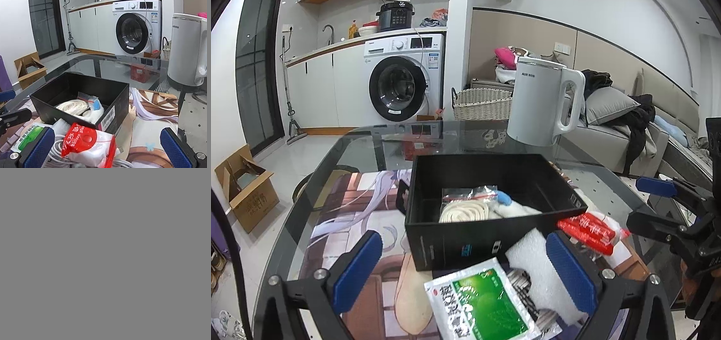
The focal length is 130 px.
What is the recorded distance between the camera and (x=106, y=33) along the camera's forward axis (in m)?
1.775

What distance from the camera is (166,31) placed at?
1142mm

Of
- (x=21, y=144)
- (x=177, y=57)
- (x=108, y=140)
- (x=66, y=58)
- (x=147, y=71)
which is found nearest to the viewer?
(x=108, y=140)

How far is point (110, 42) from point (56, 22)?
1214 millimetres

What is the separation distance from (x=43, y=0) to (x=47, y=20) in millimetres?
424

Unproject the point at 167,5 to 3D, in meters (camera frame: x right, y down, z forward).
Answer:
(0.626, -0.796, 0.992)

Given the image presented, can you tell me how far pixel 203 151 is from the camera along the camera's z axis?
16.0 centimetres

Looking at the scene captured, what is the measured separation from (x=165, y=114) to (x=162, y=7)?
124.6cm

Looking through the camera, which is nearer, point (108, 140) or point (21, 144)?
point (108, 140)

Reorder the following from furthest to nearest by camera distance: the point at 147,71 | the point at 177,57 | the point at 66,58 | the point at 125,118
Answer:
the point at 66,58 > the point at 147,71 > the point at 177,57 > the point at 125,118

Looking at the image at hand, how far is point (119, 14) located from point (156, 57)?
0.689m

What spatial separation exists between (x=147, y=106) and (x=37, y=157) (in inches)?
10.46

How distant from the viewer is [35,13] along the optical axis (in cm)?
181.7

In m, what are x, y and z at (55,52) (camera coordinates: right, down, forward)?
(-0.946, -0.628, 2.361)

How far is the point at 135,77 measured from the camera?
43.7 cm

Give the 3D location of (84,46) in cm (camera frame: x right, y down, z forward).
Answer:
(-35.7, -69.6, 230.9)

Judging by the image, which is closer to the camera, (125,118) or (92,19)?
(125,118)

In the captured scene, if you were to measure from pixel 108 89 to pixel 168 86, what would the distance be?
8.21 inches

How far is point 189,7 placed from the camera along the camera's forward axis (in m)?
1.172

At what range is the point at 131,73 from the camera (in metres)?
0.466

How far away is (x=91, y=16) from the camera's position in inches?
72.33

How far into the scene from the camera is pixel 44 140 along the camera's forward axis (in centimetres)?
8.4
